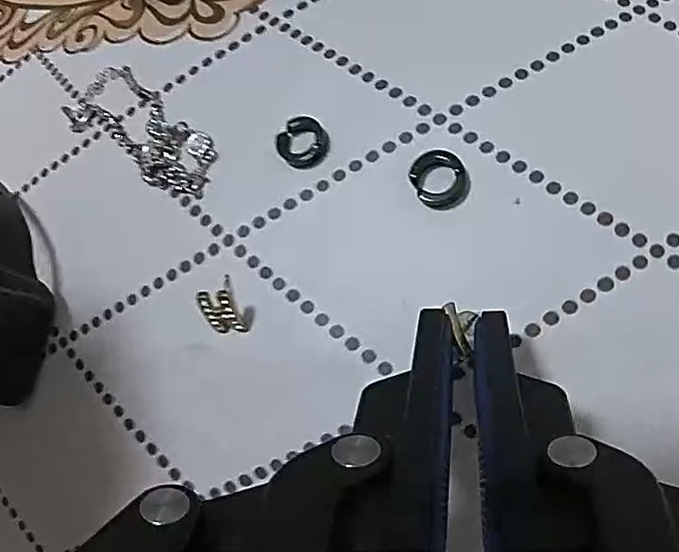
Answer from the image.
Query: Which one's nearer, the spot at pixel (201, 444) or the spot at pixel (571, 521)?
Result: The spot at pixel (571, 521)
Query: How far does the spot at pixel (428, 393) lie from the point of view of this shot? (in cm)
Result: About 9.8 centimetres
Query: Let me know the depth of the spot at pixel (109, 98). (in cm)
Result: About 19.0 centimetres
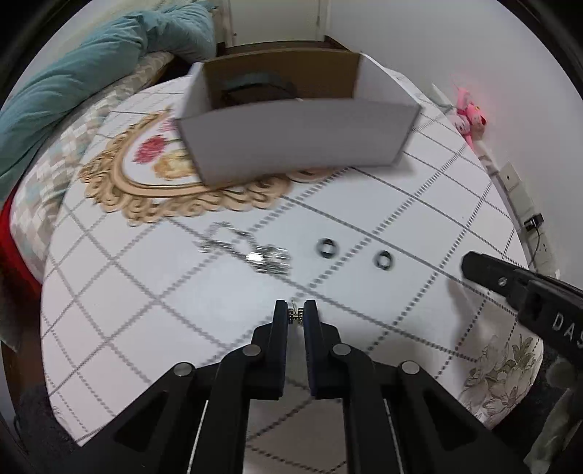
Query: How far does the spot at pixel (212, 269) lie from the point of view of this shot? (in cm)
Result: About 14.7 centimetres
Query: Let me know the depth of the spot at pixel (248, 320). (in cm)
Result: About 13.4 centimetres
